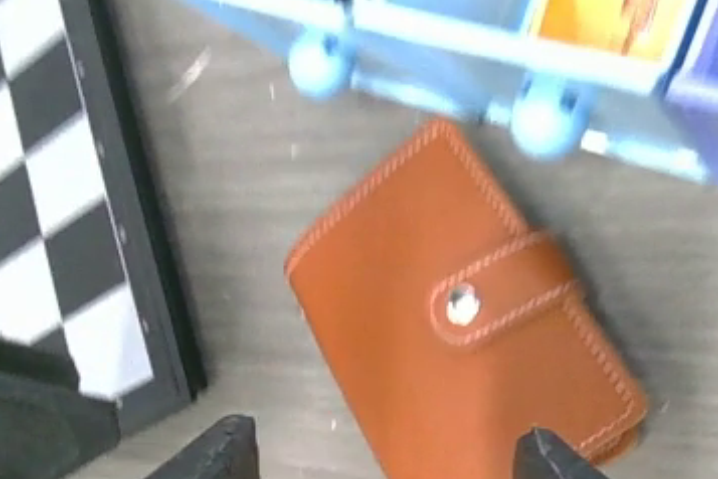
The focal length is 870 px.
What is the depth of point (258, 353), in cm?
30.4
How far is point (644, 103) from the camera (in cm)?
18.0
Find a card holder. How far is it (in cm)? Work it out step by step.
Location: (457, 335)
Edges: (342, 391), (571, 264)
Span in pixels = √((571 - 342)² + (391 - 264)²) = 262 px
Physical span ≈ 7.8 cm
Depth = focal length · physical span / span in pixels = 870 · 7.8 / 262 = 25.9 cm
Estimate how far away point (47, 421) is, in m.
0.207
